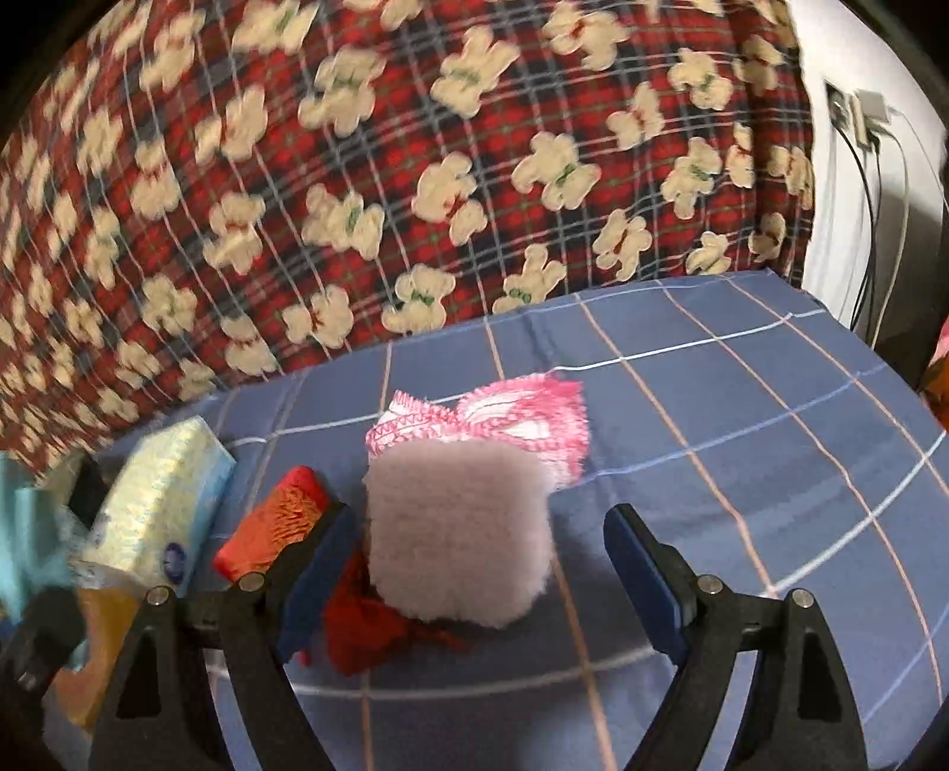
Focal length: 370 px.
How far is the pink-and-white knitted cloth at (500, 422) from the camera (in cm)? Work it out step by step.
Physical size ≈ 9.3 cm
Opposite edges: (390, 404), (589, 437)
Size in pixels = √((589 − 390)² + (437 − 404)²) = 202 px
Distance = focal length × physical size / size in pixels = 370 × 9.3 / 202 = 17.0 cm
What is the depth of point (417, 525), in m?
0.122
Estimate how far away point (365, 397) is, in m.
0.275
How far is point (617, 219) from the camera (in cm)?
28.8
